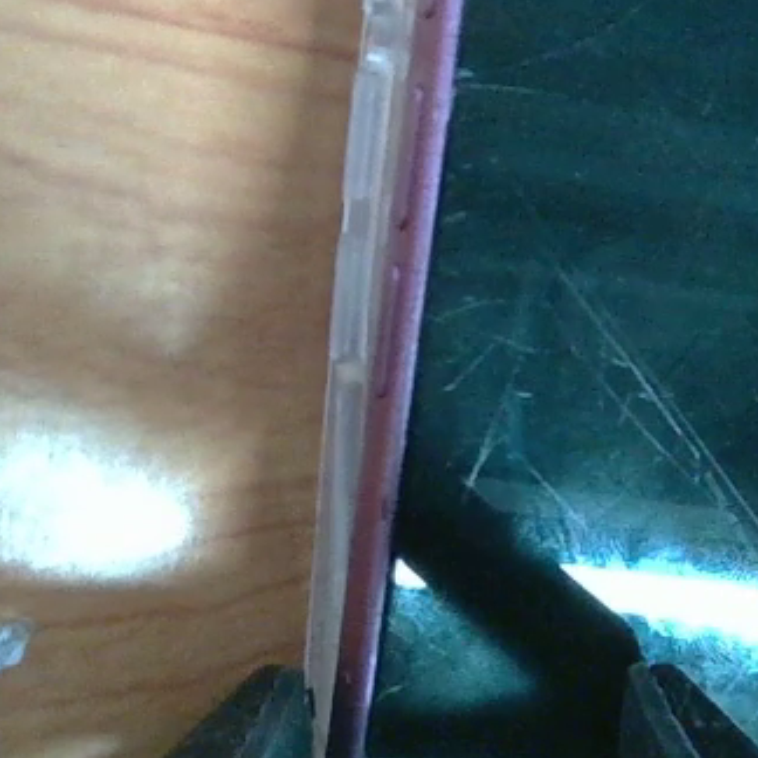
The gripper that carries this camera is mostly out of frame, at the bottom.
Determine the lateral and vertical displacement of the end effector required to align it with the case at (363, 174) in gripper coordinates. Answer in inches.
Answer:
0.4 inches left, then 2.1 inches up.
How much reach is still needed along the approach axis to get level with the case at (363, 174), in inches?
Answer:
Approximately 0.6 inches.
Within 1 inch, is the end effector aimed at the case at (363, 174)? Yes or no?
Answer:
No.
